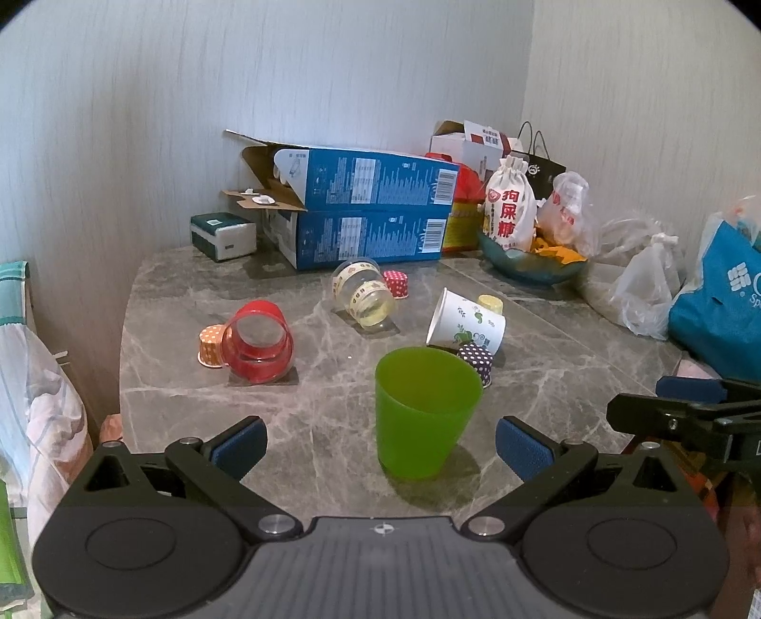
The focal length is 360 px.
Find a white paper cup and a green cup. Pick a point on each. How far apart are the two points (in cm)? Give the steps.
White paper cup: pixel (461, 321), depth ≈ 39.4 cm
Green cup: pixel (426, 390), depth ≈ 27.4 cm
Offset in the image plane ≈ 8.1 cm
Depth offset = 39.4 - 27.4 = 12.0 cm
Total distance = √(offset in the image plane² + depth offset²) = √(8.1² + 12.0²) = 14.5 cm
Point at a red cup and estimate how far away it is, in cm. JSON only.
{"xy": [257, 362], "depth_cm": 34.2}
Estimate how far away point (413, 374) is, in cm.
27.0
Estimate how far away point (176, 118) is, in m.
0.526
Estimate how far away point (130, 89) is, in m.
0.432
